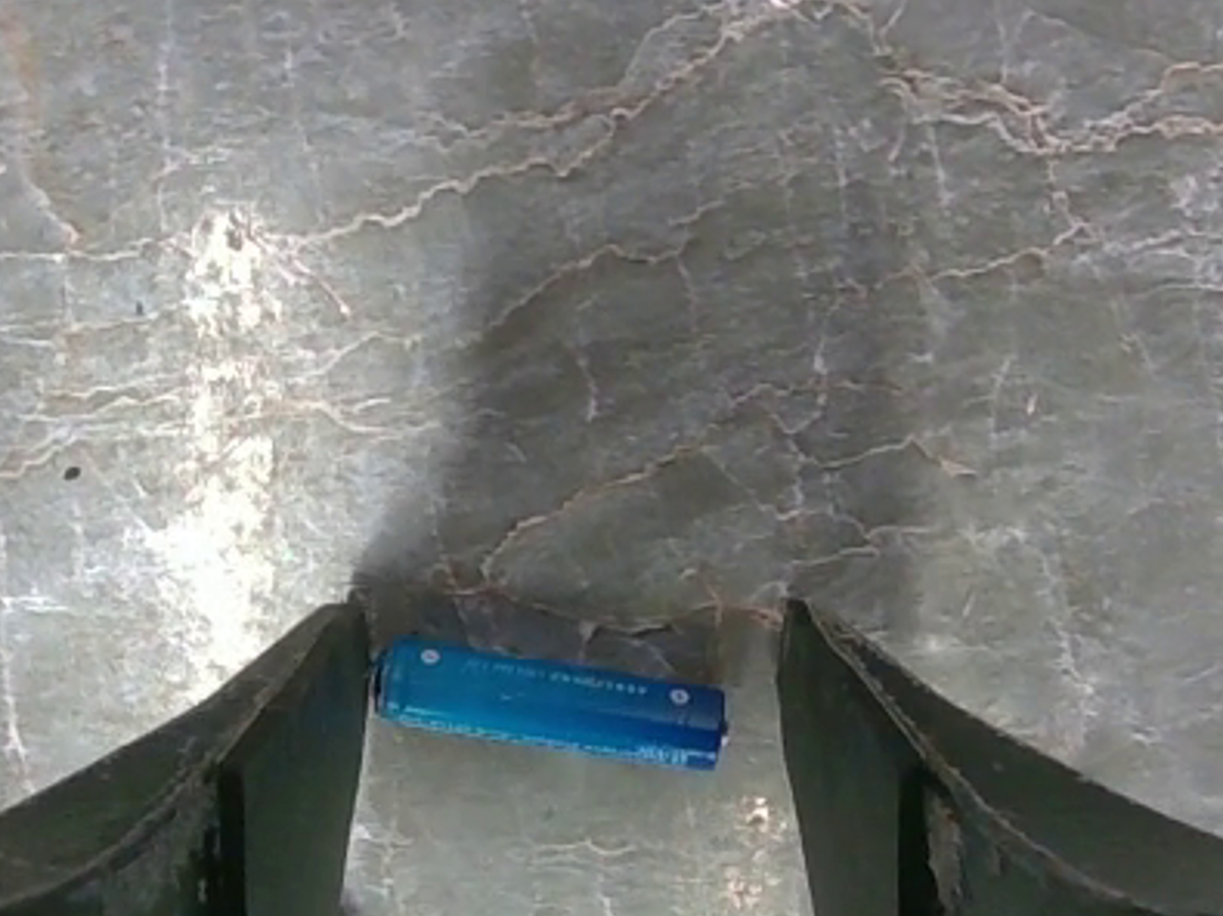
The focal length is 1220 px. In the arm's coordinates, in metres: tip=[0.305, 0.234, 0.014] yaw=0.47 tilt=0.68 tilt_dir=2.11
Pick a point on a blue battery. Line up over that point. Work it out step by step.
Blue battery: at (546, 697)
Where the gripper would land: (569, 625)
Offset right in the image: about -0.003 m
Offset up in the image: about -0.008 m
Image right, in the arm's axes = (cos(yaw), sin(yaw)) = (cos(0.47), sin(0.47)) = (0.892, 0.453)
Image up, in the arm's axes = (-sin(yaw), cos(yaw)) = (-0.453, 0.892)
Move = offset right * image right + offset up * image up = -0.003 * (0.892, 0.453) + (-0.008) * (-0.453, 0.892) = (0.001, -0.008) m
Goal = tip + move = (0.305, 0.234) + (0.001, -0.008) = (0.306, 0.226) m
Distance to move = sqrt(0.001^2 + (-0.008)^2) = 0.008 m
Lined up before the move (within 0.02 m)? 0.008 < 0.02, so yes
